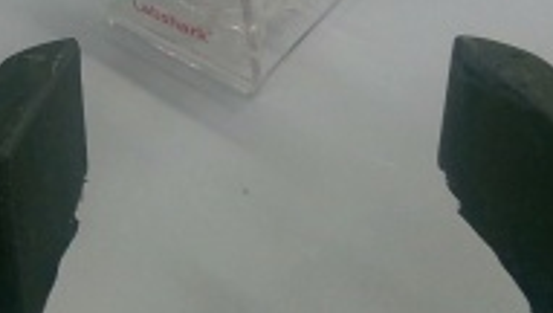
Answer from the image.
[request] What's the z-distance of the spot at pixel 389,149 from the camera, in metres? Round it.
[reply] 0.21 metres
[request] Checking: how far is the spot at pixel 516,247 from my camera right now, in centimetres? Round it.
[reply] 9 centimetres
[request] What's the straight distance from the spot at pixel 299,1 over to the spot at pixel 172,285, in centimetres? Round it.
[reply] 11 centimetres
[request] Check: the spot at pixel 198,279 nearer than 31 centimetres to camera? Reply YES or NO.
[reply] YES
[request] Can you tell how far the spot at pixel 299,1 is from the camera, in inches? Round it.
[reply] 9 inches
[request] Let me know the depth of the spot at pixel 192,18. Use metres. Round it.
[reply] 0.21 metres
